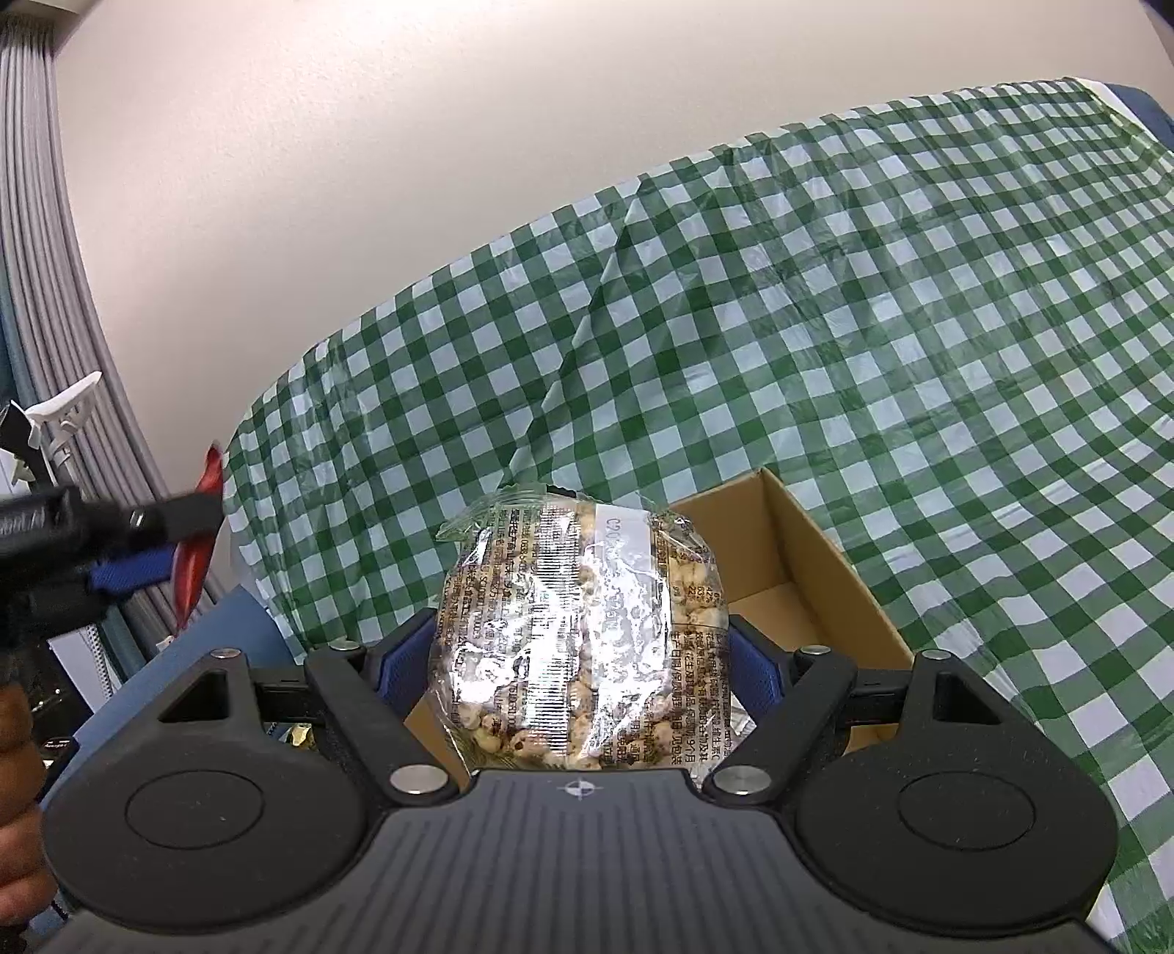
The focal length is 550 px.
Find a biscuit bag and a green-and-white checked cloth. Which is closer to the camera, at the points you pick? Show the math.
Biscuit bag: at (580, 647), depth ≈ 10.6 cm
Green-and-white checked cloth: at (907, 306), depth ≈ 51.9 cm
Compare the depths: 10.6 < 51.9
Answer: biscuit bag
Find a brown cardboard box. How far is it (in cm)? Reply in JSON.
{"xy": [772, 581], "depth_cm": 42.8}
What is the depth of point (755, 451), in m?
0.543
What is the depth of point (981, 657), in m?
0.279
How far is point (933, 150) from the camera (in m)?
0.519
